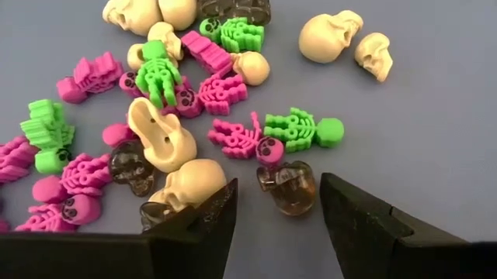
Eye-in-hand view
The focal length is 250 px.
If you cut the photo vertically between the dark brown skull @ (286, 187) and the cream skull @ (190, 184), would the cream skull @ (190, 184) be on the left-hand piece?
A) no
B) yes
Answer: B
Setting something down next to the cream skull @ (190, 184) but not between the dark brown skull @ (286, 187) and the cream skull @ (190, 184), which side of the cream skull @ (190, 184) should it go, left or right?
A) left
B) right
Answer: A
